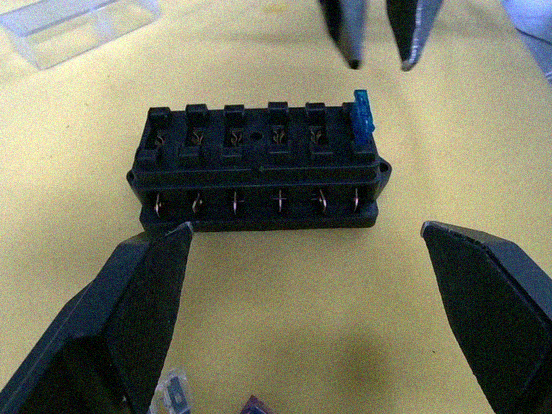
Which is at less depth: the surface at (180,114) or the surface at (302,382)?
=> the surface at (302,382)
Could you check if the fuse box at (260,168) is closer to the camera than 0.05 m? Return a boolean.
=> false
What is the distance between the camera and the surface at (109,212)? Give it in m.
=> 0.146 m
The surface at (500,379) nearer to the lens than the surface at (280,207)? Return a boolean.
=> true
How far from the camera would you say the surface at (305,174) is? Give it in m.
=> 0.123 m
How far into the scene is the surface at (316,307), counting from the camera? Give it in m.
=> 0.119 m
